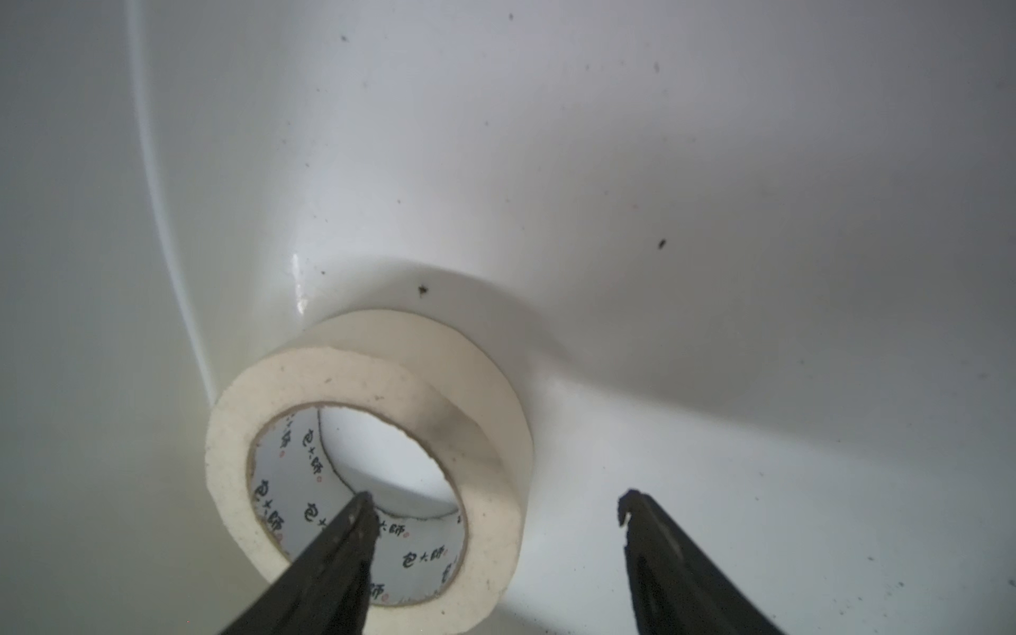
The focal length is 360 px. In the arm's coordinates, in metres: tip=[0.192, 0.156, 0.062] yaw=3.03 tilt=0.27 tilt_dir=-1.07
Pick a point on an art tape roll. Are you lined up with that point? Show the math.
Art tape roll: at (389, 364)
Going straight down, the gripper lands at: (511, 482)
Error right in the image ≈ -0.036 m
Error up in the image ≈ 0.033 m
Image right, in the arm's axes = (cos(yaw), sin(yaw)) = (cos(3.03), sin(3.03)) = (-0.994, 0.111)
Image up, in the arm's axes = (-sin(yaw), cos(yaw)) = (-0.111, -0.994)
Move = error right * image right + error up * image up = -0.036 * (-0.994, 0.111) + 0.033 * (-0.111, -0.994) = (0.032, -0.037) m
Goal = tip + move = (0.192, 0.156) + (0.032, -0.037) = (0.224, 0.119) m
Length of the move = sqrt(0.032^2 + (-0.037)^2) = 0.049 m
Lined up (within 0.02 m)? 0.049 >= 0.02, so no
